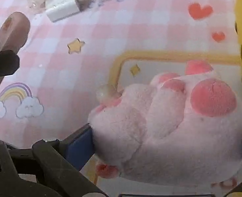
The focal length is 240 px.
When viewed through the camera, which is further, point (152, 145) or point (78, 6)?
point (78, 6)

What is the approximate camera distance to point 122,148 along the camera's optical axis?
0.12 meters

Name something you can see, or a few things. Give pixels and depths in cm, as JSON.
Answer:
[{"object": "pink plush paw", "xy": [174, 113], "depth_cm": 11.3}, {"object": "white charger", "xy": [62, 8], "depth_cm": 35.2}]

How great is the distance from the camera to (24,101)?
1.047ft

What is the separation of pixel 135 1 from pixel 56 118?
0.666 ft

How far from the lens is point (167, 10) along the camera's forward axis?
12.79 inches

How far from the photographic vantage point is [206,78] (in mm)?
114

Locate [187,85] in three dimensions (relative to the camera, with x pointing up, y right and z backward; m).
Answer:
(0.006, 0.032, -0.117)

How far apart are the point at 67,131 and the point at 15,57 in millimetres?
132

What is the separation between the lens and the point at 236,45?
27.4cm

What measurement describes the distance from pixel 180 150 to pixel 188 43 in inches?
8.31

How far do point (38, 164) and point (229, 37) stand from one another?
0.905 feet

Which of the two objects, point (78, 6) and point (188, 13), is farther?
point (78, 6)

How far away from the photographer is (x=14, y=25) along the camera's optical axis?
6.56 inches

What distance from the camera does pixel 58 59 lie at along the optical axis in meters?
0.33

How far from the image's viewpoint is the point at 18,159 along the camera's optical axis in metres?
0.09

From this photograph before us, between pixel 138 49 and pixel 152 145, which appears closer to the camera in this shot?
pixel 152 145

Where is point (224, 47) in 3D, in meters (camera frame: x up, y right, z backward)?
(0.061, 0.126, -0.277)
